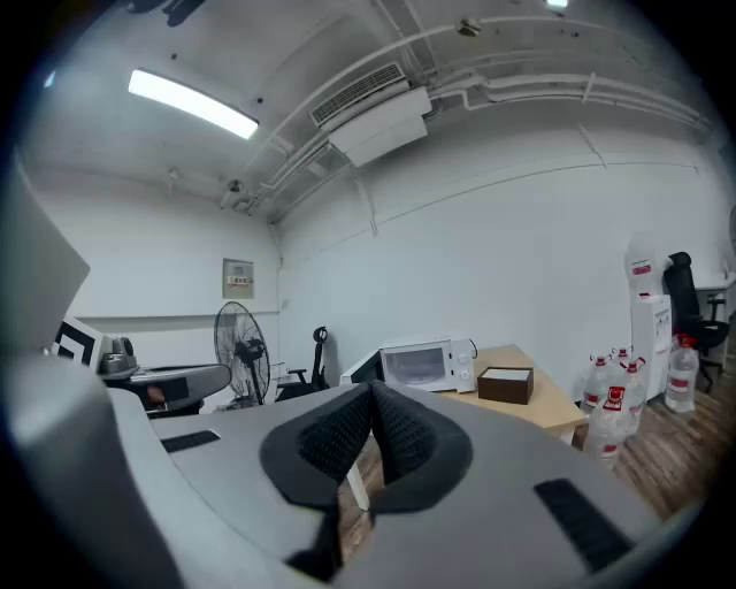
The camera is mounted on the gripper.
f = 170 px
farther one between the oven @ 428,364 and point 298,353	Point 298,353
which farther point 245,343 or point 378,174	Point 378,174
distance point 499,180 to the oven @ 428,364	6.2 feet
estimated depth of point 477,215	4.8 feet
